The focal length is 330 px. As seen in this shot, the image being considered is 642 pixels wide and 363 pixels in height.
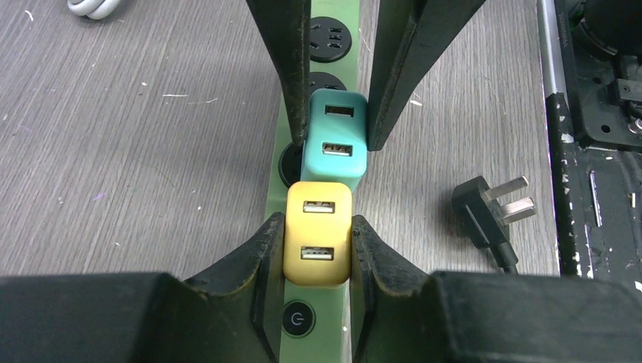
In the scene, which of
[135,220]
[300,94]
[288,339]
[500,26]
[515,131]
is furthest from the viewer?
[500,26]

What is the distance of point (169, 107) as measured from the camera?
0.737ft

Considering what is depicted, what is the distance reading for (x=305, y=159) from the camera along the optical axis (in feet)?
0.436

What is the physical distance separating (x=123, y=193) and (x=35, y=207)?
0.052 metres

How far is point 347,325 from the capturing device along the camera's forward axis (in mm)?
182

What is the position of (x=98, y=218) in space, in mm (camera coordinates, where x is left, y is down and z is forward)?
(135, 21, 197)

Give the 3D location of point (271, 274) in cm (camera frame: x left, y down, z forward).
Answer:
(1.4, 2.7, 9.6)

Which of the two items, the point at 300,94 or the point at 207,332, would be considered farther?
the point at 300,94

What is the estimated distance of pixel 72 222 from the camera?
19.6 centimetres

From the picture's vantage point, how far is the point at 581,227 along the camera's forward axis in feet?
0.683

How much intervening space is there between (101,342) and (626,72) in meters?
0.333

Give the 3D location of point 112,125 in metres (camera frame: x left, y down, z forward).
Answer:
(0.140, -0.039, 0.218)

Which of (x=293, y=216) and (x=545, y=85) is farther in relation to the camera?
(x=545, y=85)

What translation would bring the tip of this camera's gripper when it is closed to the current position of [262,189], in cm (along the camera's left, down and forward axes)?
(3.5, -1.4, 5.9)

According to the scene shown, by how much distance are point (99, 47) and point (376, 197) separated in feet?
0.750

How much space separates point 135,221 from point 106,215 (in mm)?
18

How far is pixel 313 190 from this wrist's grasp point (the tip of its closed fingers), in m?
0.025

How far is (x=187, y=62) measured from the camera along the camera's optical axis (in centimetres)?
23.7

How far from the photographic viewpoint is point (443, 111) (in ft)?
0.766

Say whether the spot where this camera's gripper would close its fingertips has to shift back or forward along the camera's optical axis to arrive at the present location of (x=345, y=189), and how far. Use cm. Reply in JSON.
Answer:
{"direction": "back", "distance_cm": 1.8}

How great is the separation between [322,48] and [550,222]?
186 millimetres

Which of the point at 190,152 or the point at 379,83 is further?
the point at 190,152

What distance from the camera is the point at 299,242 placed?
123 millimetres

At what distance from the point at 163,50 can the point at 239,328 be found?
0.241 m

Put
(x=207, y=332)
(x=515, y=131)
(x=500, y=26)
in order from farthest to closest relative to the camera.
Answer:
(x=500, y=26) → (x=515, y=131) → (x=207, y=332)

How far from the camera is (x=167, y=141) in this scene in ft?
0.710

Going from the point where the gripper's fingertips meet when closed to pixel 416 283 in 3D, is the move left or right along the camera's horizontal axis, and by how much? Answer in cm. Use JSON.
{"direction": "right", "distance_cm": 2.4}
